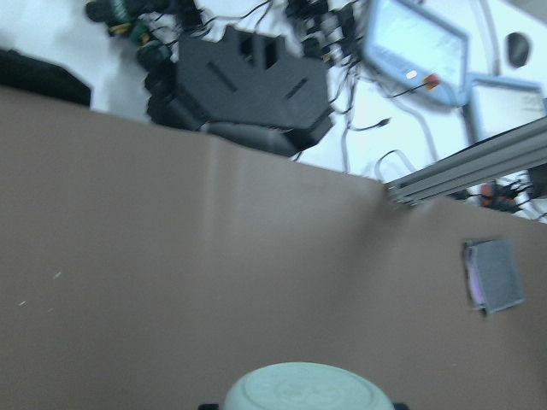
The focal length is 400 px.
Give the depth of pixel (368,349) relative to the camera.
Answer: ~609 millimeters.
Farther one, pixel (28,76) or pixel (257,98)?
Answer: Pixel (257,98).
Depth check: which is nearer the camera, pixel (214,178) or pixel (388,17)?
Answer: Pixel (214,178).
Under 270 millimeters from the camera, pixel (199,90)? True or false?
Answer: False.
Could you tell me how far apart pixel (255,323) and pixel (199,90) really are?
Answer: ~336 millimeters.
